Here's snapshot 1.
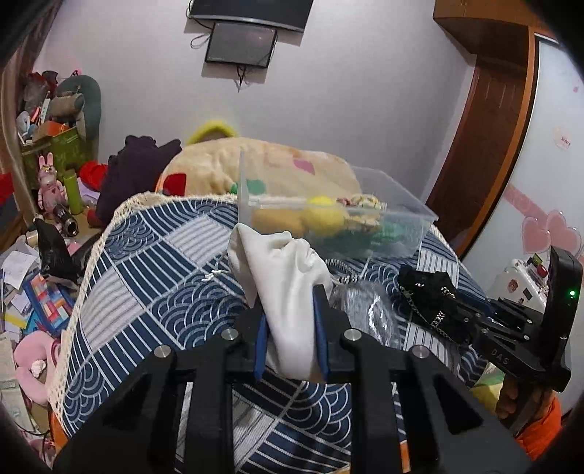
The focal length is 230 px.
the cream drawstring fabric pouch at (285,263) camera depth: 12.7 centimetres
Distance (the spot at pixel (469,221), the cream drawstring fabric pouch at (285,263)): 219.7 centimetres
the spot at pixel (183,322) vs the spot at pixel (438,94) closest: the spot at pixel (183,322)
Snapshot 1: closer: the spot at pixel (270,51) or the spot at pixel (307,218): the spot at pixel (307,218)
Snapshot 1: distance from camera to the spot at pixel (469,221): 159.2 centimetres
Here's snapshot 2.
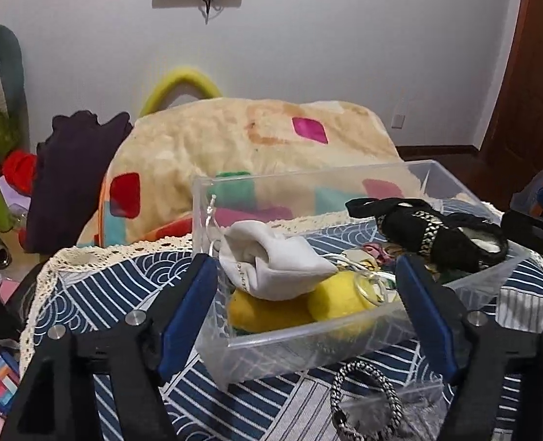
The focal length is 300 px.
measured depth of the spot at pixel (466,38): 136.9 centimetres
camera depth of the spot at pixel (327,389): 18.8 centimetres
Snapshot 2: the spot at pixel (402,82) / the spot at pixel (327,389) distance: 179.1 centimetres
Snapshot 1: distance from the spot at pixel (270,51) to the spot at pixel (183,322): 146.4 centimetres
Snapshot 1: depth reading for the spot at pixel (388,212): 23.5 centimetres
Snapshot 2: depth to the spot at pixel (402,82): 152.7 centimetres
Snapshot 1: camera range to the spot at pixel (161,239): 24.1 centimetres
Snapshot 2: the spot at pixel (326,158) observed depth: 62.9 centimetres
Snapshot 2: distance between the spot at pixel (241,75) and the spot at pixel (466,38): 149.1 centimetres
